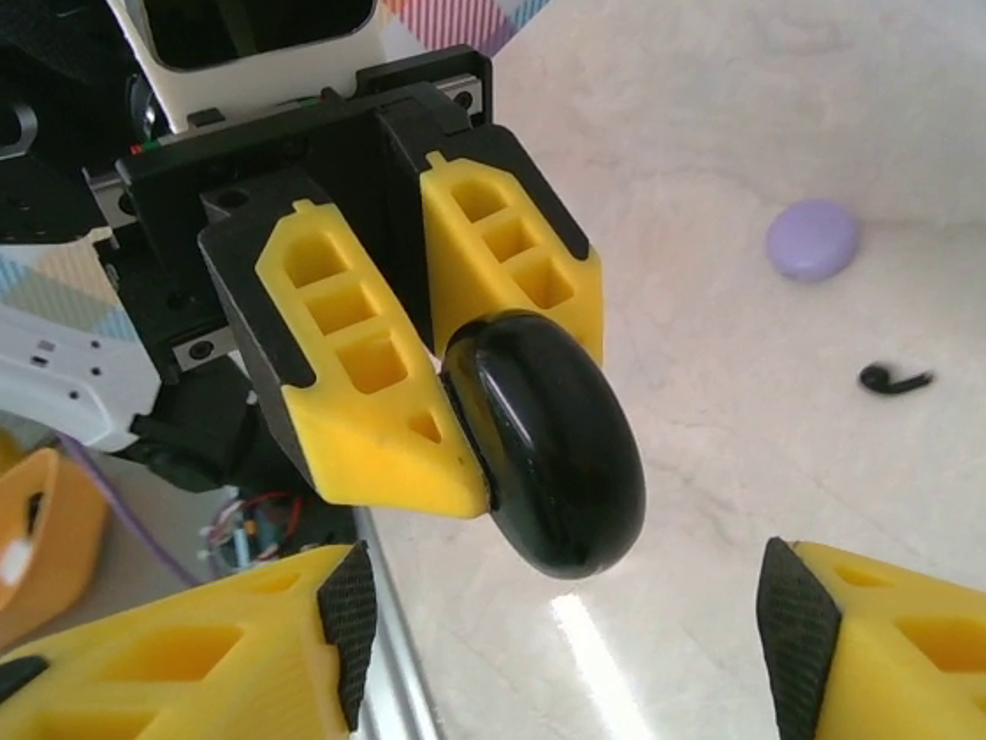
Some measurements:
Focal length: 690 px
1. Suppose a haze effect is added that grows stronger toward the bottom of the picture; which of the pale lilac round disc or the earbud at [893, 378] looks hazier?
the earbud
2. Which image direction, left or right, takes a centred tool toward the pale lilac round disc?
right
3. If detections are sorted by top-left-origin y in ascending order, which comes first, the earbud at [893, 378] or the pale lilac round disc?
the pale lilac round disc
